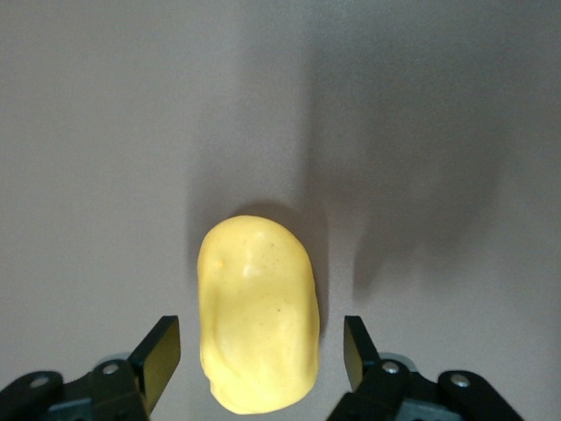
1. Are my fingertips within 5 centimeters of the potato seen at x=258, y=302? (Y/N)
Y
